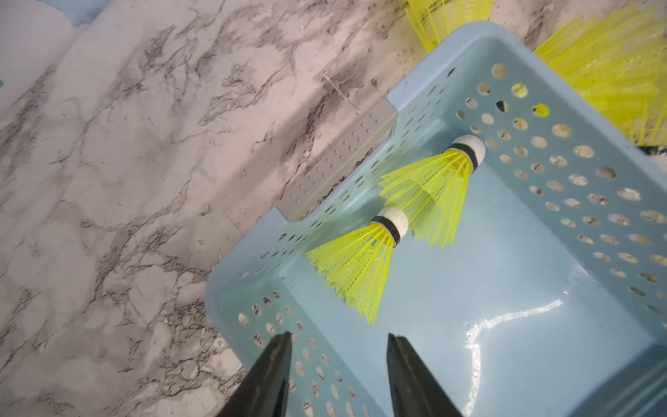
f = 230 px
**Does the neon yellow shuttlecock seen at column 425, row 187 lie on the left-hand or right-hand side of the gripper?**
right

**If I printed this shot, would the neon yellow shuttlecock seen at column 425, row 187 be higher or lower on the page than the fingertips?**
higher

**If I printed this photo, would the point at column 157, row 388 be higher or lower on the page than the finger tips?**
lower

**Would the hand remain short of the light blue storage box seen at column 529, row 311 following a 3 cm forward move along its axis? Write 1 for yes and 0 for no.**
1

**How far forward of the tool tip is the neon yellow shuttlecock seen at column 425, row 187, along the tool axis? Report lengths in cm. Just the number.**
8.2

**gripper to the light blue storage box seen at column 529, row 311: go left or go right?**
right

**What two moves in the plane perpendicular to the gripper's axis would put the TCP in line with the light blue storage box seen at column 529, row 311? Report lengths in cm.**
right: 15.2, down: 6.0

